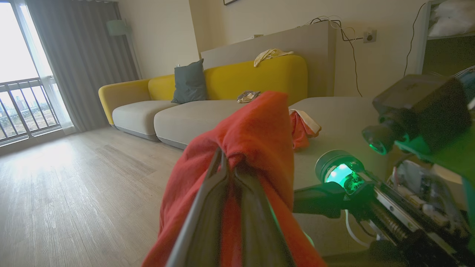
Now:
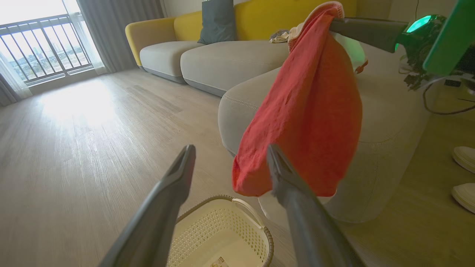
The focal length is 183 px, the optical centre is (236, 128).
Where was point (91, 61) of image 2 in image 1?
[60, 121]
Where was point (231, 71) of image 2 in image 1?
[204, 130]
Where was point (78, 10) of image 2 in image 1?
[50, 74]
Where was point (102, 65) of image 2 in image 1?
[71, 125]
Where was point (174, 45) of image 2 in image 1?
[148, 105]
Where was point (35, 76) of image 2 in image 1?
out of view
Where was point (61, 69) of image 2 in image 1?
[24, 131]
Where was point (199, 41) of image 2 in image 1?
[173, 101]
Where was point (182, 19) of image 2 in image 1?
[157, 81]
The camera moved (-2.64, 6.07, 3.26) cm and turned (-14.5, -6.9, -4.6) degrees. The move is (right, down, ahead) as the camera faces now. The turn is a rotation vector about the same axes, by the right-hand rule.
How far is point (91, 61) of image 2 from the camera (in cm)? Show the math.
Match in image 1: (60, 121)
Lens distortion: too large to triangulate
Depth ≈ 289.2 cm
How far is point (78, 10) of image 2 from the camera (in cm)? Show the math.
Match in image 1: (50, 74)
Lens distortion: too large to triangulate
Depth ≈ 256.3 cm
